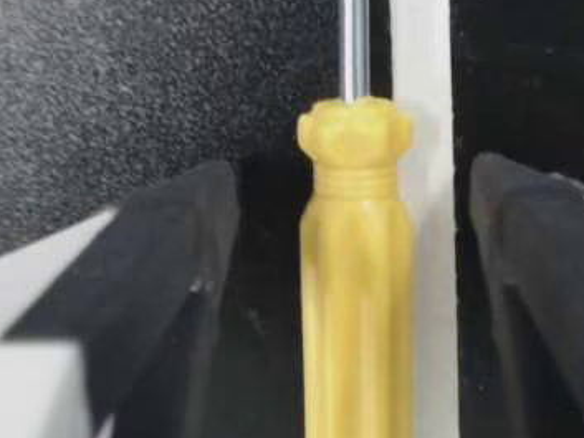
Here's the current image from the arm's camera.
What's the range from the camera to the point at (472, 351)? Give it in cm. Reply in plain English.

The distance from the camera to the point at (472, 351) is 17.2 centimetres.

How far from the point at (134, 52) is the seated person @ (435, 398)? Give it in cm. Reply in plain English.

This photo doesn't show any seated person.

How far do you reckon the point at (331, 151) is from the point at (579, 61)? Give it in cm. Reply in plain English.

A straight line from the point at (331, 151) to the point at (579, 61) would be 4.3 centimetres long.

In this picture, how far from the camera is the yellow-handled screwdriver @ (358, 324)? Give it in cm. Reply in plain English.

From the lens, the yellow-handled screwdriver @ (358, 324) is about 15.3 centimetres away.

